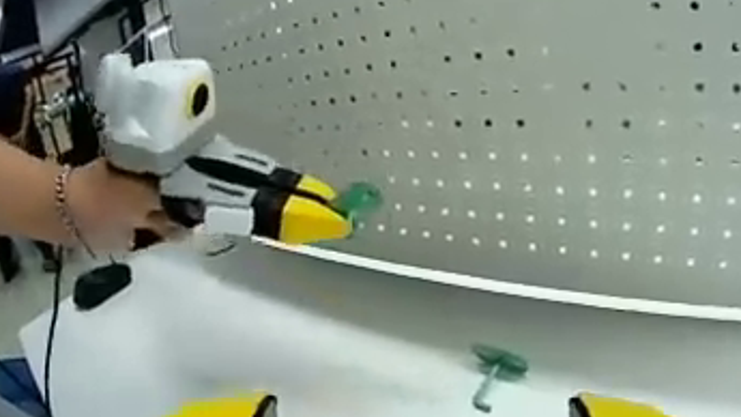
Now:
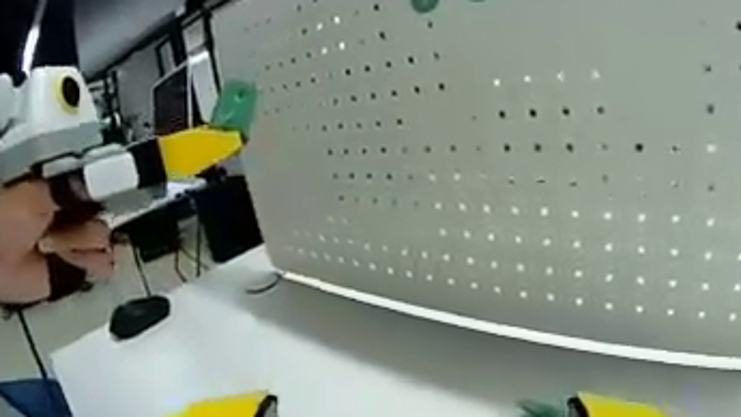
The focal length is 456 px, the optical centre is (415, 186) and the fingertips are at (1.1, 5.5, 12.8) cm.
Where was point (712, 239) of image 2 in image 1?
[665, 181]
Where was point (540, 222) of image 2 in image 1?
[489, 166]
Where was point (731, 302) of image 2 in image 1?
[688, 246]
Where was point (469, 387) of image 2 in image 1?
[425, 337]
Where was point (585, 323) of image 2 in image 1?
[539, 269]
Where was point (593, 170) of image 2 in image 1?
[540, 112]
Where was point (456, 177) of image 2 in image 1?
[403, 124]
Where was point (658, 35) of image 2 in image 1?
out of view
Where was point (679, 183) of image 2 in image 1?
[629, 123]
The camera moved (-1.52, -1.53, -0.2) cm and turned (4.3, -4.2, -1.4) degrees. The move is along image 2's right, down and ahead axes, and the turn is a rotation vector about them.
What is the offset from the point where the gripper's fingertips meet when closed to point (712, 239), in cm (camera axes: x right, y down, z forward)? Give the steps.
Match in image 1: (665, 181)
Lens distortion: too large to triangulate
Depth ≈ 26.8 cm
Right of the camera ≈ 20.7 cm
Down from the camera ≈ 3.7 cm
From the fingertips = (right, down, depth) - fingertips = (20.7, 3.7, 26.8) - (1.1, 5.5, 12.8) = (19.6, -1.8, 14.0) cm
Would closing now pinch that exact spot? no
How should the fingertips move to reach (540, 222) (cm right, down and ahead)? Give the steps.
Match in image 1: (489, 166)
Lens distortion: small
Without the rotation = (489, 166) rotated by (-4.3, 4.2, 1.4) degrees = (524, 202)
Shift in y = 202 - 222 = -20 px
Pixels from centre = 202 - 186 = 16 px
Depth = (focal length × move down - pixels from centre × move ahead) / shift = (456 × (-1.53) - 16 × (-0.2)) / (-20) = (-697.68 - (-3.2)) / (-20) = -694.48 / (-20) = 34.7 cm
Right of the camera ≈ 9.8 cm
Down from the camera ≈ 2.8 cm
From the fingertips = (right, down, depth) - fingertips = (9.8, 2.8, 34.7) - (1.1, 5.5, 12.8) = (8.7, -2.7, 21.9) cm
Would closing now pinch that exact spot? no
